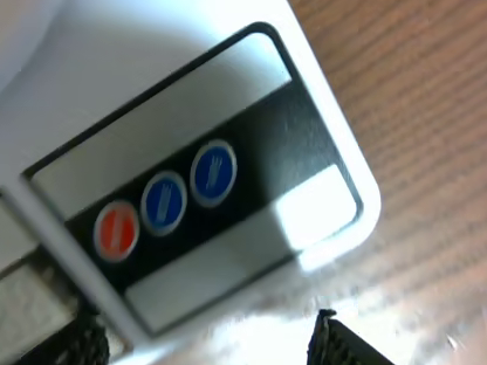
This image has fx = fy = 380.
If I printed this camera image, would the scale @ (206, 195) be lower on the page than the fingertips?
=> No.
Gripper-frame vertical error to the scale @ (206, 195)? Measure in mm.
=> It's 33 mm up in the gripper's frame.
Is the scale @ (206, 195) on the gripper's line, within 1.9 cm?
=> no
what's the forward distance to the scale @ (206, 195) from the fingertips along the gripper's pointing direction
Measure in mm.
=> That'd be 15 mm.
